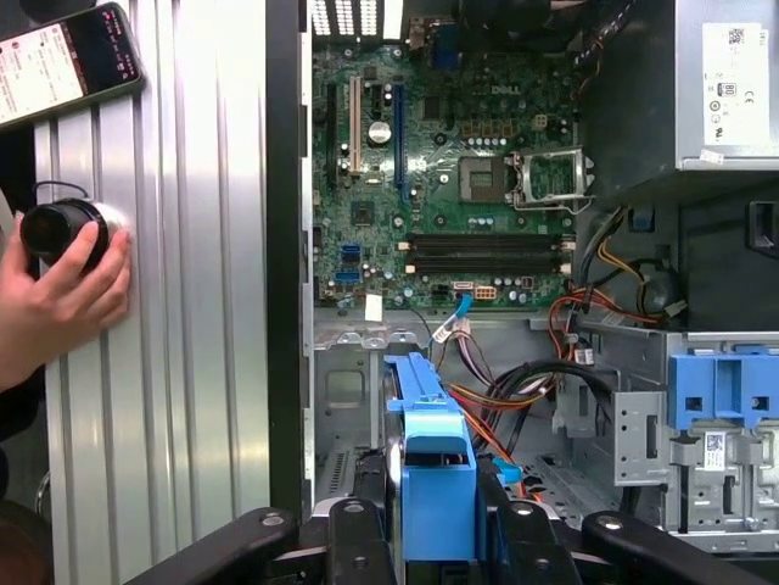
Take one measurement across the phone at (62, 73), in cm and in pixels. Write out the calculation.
Physical size: about 7.9 cm
Opposite edges: (48, 23), (73, 107)
Size in pixels = sqrt((73 - 48)^2 + (107 - 23)^2) = 88 px
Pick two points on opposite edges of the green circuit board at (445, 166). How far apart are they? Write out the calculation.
Physical size: about 21.8 cm
Opposite edges: (445, 71), (445, 306)
Size in pixels = 306 - 71 = 235 px
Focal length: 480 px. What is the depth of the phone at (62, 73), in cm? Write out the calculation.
Depth = focal length * physical size / size in pixels = 480 * 7.9 / 88 = 43.1 cm
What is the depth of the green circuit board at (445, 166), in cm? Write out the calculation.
Depth = focal length * physical size / size in pixels = 480 * 21.8 / 235 = 44.5 cm
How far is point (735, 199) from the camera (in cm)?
37.9
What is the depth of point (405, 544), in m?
0.133
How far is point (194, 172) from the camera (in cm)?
45.7
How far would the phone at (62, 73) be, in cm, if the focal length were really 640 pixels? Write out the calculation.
Depth = focal length * physical size / size in pixels = 640 * 7.9 / 88 = 57.5 cm
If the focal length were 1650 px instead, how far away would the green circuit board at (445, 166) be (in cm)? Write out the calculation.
Depth = focal length * physical size / size in pixels = 1650 * 21.8 / 235 = 153.1 cm
